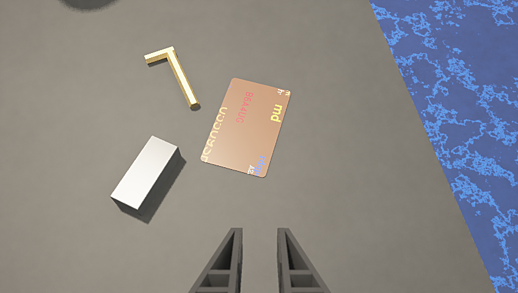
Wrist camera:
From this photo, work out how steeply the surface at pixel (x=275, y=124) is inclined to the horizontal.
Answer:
Approx. 0 deg
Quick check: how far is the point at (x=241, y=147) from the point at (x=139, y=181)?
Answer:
Approx. 0.084 m
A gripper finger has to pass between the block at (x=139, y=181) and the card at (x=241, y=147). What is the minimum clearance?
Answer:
Approx. 0.016 m
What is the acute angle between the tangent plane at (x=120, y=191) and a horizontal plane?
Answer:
Approx. 0 deg
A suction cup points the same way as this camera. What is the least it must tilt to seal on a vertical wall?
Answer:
Approx. 62 deg
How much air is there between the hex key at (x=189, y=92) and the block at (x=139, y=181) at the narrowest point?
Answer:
Approx. 0.042 m
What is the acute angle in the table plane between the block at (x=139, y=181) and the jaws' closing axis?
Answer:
Approx. 65 deg
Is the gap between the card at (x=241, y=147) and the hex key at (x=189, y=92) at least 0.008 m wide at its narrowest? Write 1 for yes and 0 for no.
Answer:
1
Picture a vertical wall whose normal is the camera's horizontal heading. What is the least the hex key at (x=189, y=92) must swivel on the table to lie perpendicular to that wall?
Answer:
Approx. 27 deg
